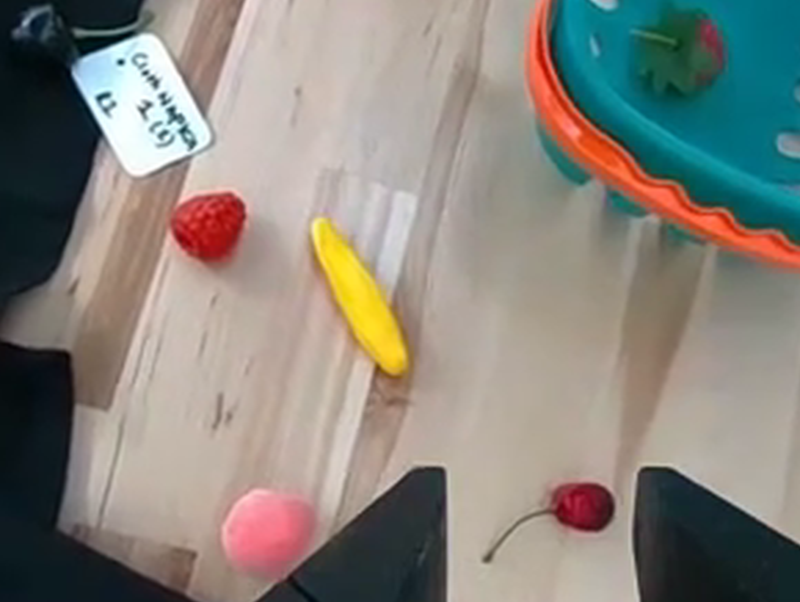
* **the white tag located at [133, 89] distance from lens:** 34 centimeters.
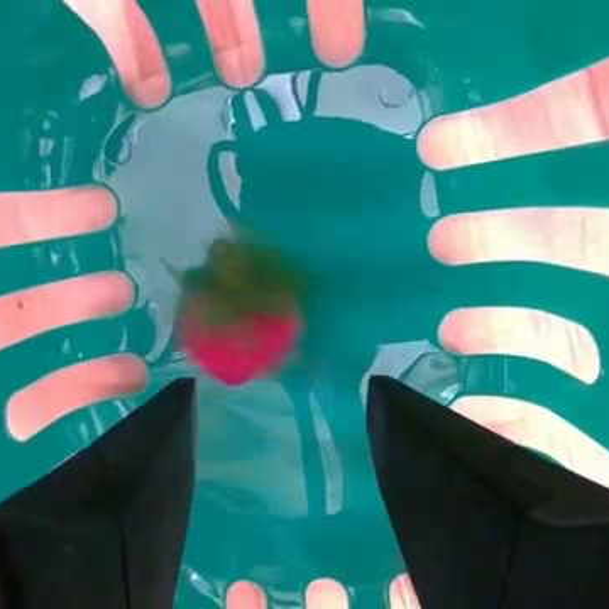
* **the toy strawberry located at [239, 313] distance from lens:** 17 centimeters.
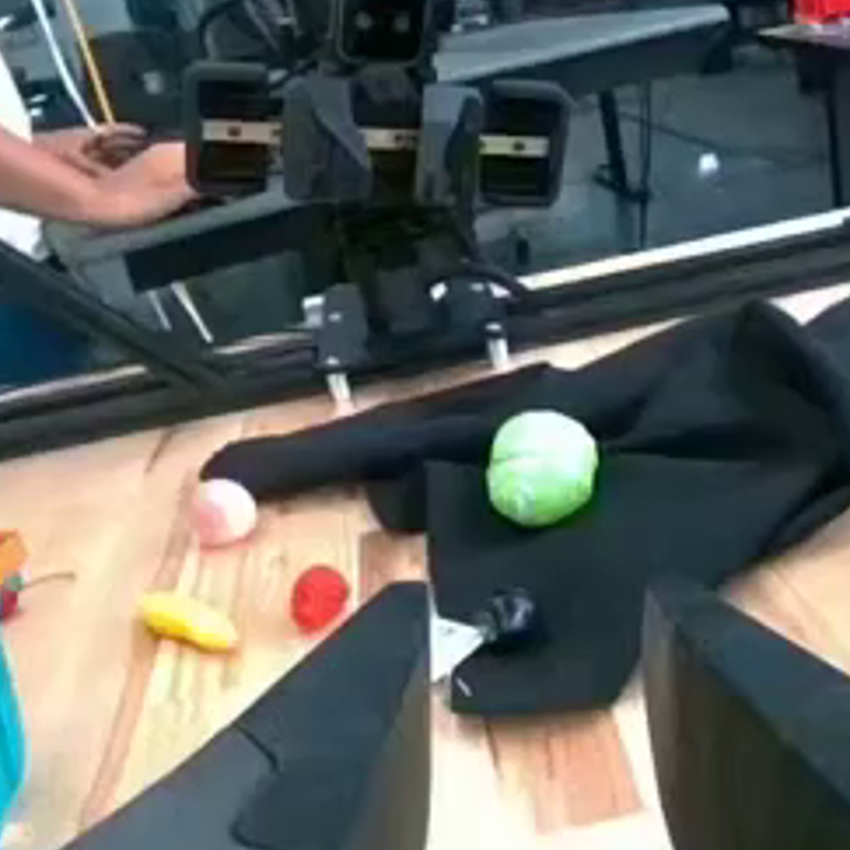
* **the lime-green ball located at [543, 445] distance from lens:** 51 centimeters.
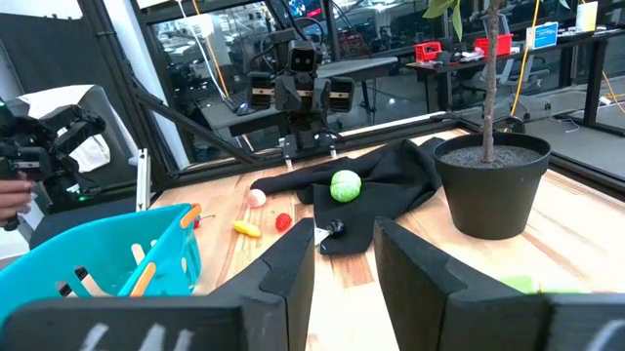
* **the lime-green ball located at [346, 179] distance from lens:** 51 centimeters.
